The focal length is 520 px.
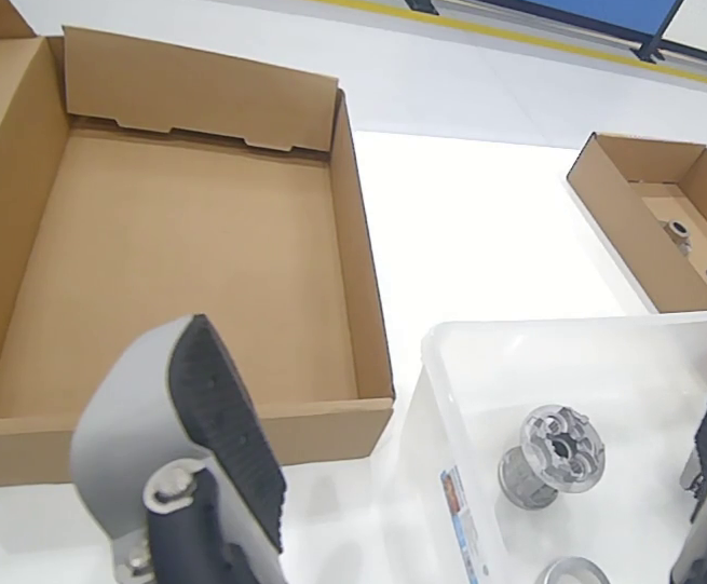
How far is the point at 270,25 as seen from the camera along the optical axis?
1.81 metres

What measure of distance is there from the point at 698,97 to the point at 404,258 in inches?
105.60

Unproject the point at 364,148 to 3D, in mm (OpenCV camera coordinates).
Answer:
(12, -148, 553)

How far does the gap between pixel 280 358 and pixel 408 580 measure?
0.552 ft

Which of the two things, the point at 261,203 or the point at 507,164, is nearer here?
the point at 261,203

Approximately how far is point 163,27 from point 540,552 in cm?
177.7

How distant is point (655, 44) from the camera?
247.0cm

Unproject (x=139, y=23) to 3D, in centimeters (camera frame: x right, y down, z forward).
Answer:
(-61.5, -77.7, 165.3)

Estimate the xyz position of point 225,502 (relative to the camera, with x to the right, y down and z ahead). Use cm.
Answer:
(-2.2, 3.5, 8.9)

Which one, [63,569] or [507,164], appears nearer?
[63,569]

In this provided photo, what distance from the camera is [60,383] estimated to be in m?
0.34

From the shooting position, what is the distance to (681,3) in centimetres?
227.9

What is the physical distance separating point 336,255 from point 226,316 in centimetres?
10.7

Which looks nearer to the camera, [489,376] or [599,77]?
[489,376]

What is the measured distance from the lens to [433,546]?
0.986ft

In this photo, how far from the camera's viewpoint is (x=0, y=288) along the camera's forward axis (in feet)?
1.14

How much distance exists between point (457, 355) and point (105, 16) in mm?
1731

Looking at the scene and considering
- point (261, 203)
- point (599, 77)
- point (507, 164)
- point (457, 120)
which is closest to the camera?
point (261, 203)

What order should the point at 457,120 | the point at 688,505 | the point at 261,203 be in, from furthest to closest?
the point at 457,120 > the point at 261,203 > the point at 688,505

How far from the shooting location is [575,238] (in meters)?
0.53

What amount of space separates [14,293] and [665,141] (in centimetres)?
65.1

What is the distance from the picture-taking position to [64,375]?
340 mm

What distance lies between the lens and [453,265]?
0.47m
